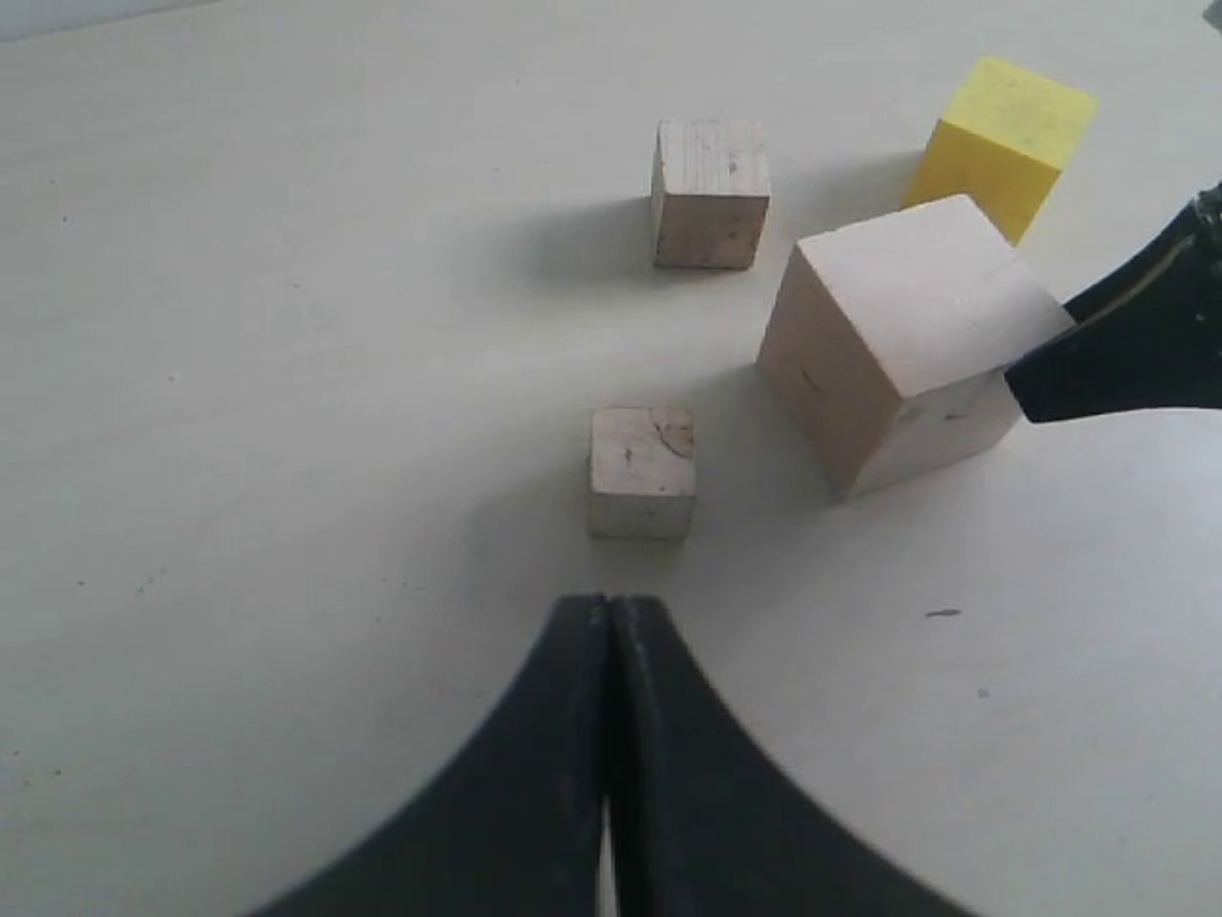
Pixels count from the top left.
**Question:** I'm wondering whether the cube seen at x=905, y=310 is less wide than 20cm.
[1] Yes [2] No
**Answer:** 1

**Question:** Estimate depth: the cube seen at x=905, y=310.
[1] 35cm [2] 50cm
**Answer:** 1

